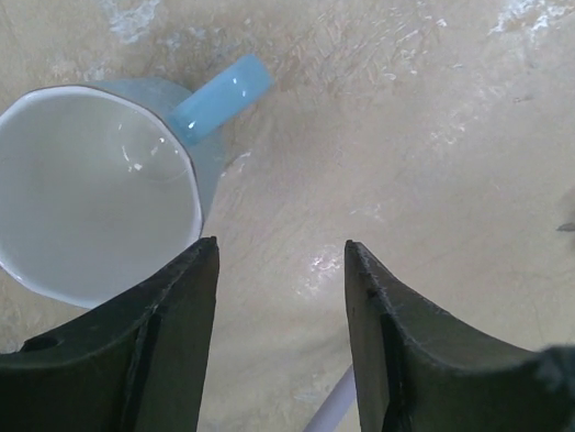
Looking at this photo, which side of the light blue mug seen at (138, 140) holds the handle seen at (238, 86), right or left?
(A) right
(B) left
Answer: A
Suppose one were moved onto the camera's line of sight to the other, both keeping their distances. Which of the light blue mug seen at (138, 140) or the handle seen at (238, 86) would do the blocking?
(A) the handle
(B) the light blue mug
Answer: A
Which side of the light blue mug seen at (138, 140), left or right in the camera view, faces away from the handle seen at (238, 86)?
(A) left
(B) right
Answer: A
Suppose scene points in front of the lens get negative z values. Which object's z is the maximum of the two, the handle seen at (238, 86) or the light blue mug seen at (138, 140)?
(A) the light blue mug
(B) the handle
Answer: B
